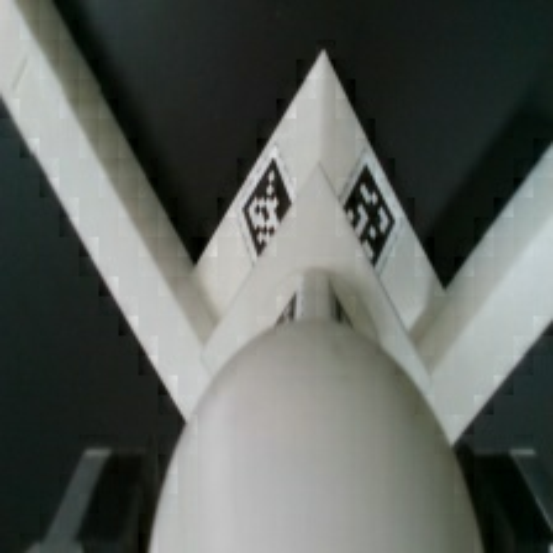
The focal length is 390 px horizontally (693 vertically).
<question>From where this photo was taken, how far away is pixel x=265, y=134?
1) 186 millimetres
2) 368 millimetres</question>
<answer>1</answer>
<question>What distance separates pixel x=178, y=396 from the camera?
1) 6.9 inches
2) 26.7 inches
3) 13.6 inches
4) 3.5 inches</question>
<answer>1</answer>
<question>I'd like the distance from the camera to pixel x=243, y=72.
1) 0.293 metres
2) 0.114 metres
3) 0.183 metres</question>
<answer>3</answer>
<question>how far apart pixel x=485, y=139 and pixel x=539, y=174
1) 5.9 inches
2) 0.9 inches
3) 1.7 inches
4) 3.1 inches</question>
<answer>2</answer>
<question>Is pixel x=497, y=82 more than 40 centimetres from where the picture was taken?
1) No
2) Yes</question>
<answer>1</answer>
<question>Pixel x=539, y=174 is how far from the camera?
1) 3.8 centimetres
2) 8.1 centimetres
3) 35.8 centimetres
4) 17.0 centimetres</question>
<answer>4</answer>
